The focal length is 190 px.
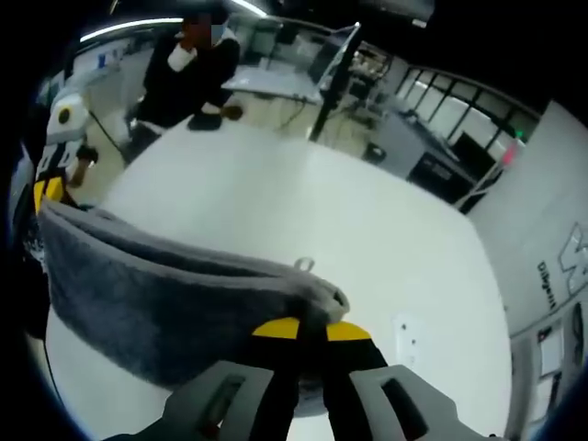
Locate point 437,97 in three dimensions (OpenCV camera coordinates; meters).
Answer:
(3.178, -3.160, 3.074)

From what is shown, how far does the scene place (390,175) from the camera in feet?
1.871

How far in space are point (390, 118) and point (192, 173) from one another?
8.333 ft

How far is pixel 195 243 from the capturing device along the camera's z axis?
0.240 m

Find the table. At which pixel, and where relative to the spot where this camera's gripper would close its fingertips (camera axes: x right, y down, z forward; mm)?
(303, 211), offset (-15, -85, 214)

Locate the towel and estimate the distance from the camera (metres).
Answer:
(156, 302), 0.145 metres

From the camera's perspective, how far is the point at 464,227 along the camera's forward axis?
0.585 m

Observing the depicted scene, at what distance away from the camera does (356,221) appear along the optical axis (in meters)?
0.371

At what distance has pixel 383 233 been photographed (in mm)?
377

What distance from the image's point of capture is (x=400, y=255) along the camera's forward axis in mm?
354

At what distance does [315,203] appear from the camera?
0.364 m

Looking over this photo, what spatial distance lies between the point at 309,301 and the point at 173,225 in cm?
24.3

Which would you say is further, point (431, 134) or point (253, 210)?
point (431, 134)

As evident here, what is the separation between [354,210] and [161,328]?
0.378 m

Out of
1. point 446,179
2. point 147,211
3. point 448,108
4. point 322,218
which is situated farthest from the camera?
point 448,108

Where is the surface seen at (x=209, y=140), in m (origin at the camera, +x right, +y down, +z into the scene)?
(-0.230, -0.213, 0.392)

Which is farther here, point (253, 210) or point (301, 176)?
point (301, 176)

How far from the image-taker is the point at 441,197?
196.7cm

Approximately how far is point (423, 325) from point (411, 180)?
2.025 m
